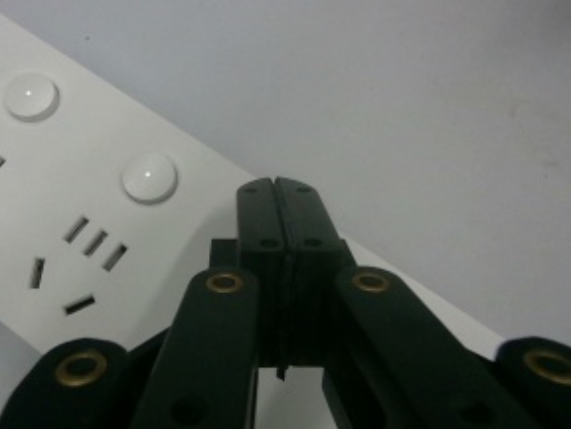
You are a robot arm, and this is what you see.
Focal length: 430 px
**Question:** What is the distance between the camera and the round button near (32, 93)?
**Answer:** The depth is 12.0 cm.

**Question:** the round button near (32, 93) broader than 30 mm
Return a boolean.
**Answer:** false

